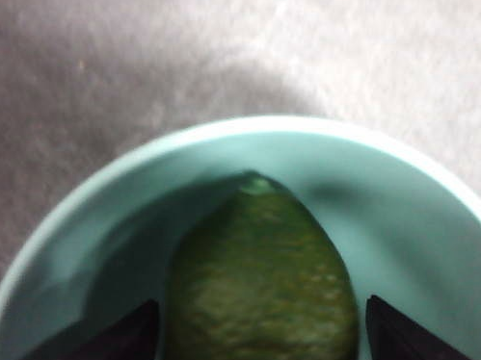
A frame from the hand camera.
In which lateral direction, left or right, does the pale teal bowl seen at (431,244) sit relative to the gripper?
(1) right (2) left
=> 1
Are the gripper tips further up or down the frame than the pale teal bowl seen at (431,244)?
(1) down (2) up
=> 1
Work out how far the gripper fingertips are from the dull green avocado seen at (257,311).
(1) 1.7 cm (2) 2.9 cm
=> 2
